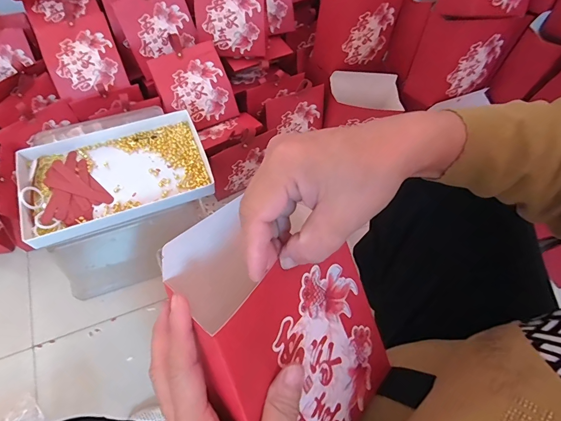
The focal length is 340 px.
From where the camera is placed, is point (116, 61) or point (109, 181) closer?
point (109, 181)

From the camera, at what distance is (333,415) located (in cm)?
27.2

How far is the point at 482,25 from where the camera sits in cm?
65.0

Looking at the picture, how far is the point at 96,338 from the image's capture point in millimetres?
643

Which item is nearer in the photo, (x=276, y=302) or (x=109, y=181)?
(x=276, y=302)

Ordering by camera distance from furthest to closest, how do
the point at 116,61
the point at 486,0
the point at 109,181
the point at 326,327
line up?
the point at 116,61
the point at 486,0
the point at 109,181
the point at 326,327

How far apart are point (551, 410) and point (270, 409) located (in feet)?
0.49

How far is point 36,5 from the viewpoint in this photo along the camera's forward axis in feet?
2.22

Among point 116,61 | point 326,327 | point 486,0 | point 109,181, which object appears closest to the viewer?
point 326,327

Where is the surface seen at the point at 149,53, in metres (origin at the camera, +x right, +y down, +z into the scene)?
(-0.295, -0.352, 0.716)

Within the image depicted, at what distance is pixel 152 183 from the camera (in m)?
0.56

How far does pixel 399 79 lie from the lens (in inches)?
31.05

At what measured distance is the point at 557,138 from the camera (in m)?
0.25

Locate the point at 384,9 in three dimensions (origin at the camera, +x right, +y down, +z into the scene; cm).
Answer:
(21.3, -41.9, 69.7)

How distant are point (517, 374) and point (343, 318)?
11.2 cm

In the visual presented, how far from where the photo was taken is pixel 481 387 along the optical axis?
23.9 centimetres

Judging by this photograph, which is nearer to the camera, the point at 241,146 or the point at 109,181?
the point at 109,181

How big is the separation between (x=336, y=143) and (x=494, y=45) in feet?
2.36

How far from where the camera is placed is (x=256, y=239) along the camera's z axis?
197mm

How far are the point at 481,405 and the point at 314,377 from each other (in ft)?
0.34

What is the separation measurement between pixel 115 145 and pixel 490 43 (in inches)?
29.94

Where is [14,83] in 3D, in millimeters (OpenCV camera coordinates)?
(-558, -265, 653)

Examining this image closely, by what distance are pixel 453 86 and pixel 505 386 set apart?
687 mm
